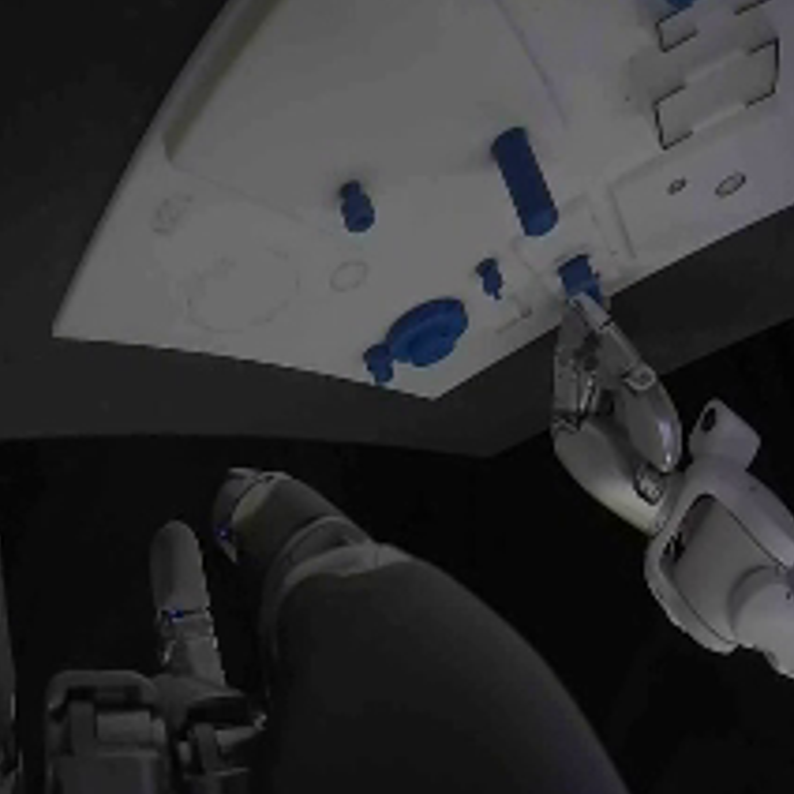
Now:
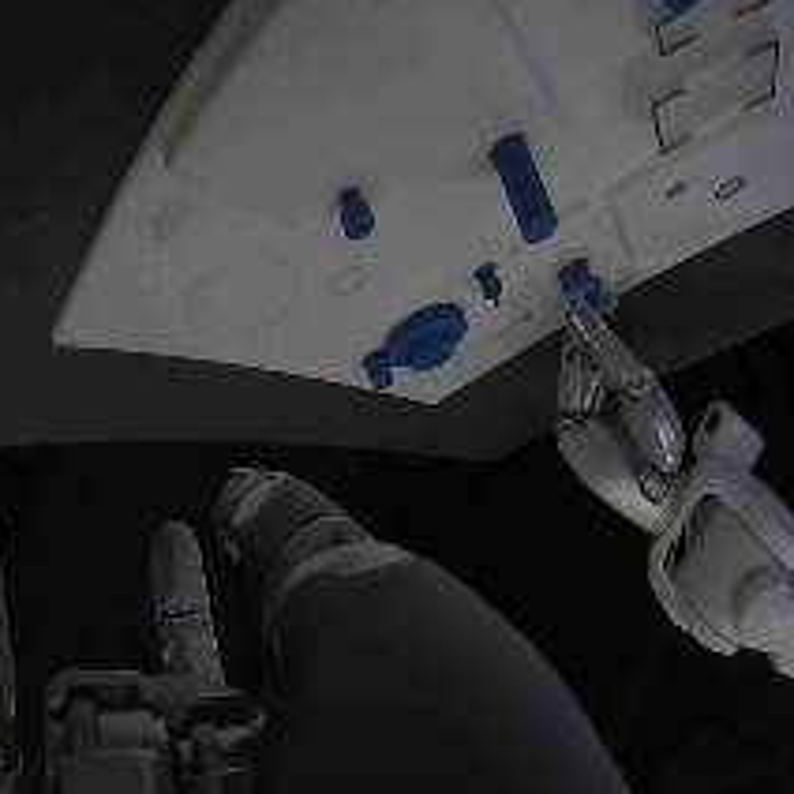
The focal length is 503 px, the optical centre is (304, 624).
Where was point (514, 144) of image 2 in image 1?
[515, 138]
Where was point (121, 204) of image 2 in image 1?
[123, 196]
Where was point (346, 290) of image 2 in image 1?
[346, 284]
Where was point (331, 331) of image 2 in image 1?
[331, 325]
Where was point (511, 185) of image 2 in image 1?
[511, 178]
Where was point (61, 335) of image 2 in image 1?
[62, 327]
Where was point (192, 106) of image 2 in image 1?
[194, 99]
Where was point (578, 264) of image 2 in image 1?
[579, 259]
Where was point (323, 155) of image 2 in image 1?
[325, 148]
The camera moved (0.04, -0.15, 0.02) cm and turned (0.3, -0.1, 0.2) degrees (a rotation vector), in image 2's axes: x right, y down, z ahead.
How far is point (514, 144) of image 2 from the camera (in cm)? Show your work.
Match in image 1: (515, 138)
Lens distortion: too large to triangulate
Estimated depth ≈ 16.7 cm
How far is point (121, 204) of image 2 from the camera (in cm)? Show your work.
Match in image 1: (123, 196)
Lens distortion: too large to triangulate
Estimated depth ≈ 16.6 cm
